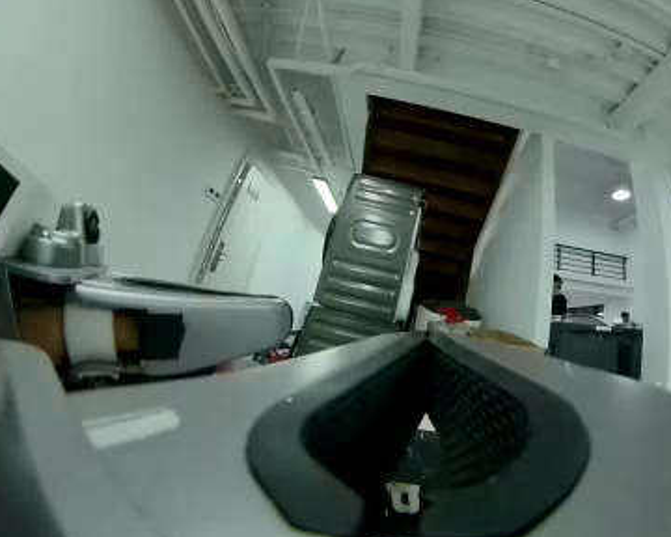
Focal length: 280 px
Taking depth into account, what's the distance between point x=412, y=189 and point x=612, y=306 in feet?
About 24.5 ft

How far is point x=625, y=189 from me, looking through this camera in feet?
About 12.9 ft

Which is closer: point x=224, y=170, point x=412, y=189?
Point x=412, y=189

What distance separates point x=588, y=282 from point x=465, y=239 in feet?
About 19.1 ft

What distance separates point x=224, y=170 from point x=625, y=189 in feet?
About 25.0 ft

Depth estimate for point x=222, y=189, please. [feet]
About 9.4 ft

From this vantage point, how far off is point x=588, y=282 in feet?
About 17.8 ft

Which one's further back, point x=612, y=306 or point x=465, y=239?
Point x=612, y=306

